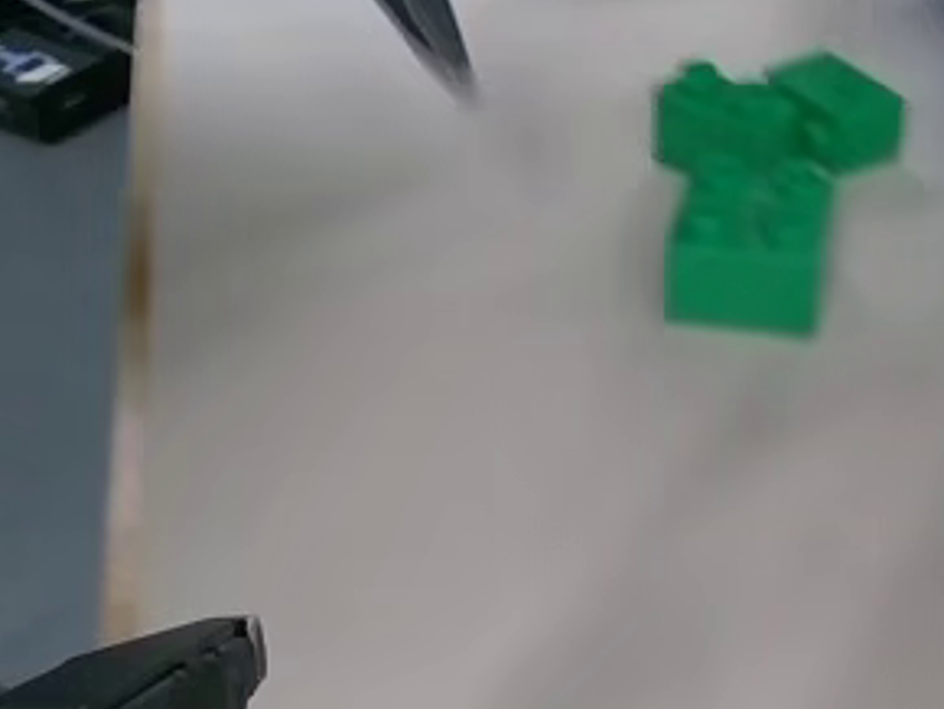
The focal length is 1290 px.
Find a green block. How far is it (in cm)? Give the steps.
Pixel: (753, 226)
Opposite edges: (739, 325), (758, 170)
Size in the image = sqrt((758 - 739)^2 + (325 - 170)^2) = 156 px
True size ≈ 3.3 cm
Depth = focal length * true size / size in the image = 1290 * 3.3 / 156 = 27.3 cm
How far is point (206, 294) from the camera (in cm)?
27.3
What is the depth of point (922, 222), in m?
0.287
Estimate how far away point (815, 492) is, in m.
0.230
